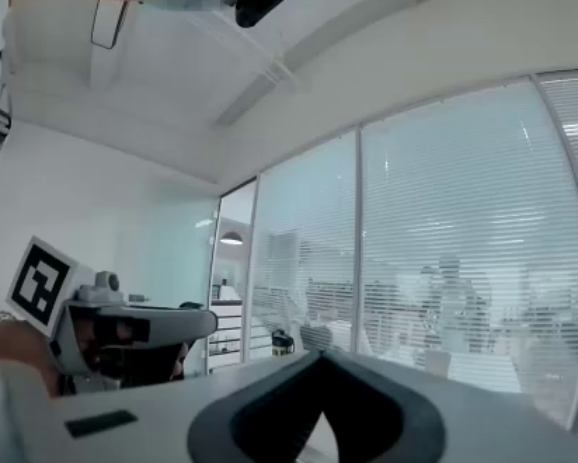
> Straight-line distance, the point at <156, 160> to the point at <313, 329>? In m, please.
2.624 m
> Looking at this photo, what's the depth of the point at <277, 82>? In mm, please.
2240 mm
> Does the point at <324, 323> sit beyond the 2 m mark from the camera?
no
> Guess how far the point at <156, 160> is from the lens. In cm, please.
247.4 cm
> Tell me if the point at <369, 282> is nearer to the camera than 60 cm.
no
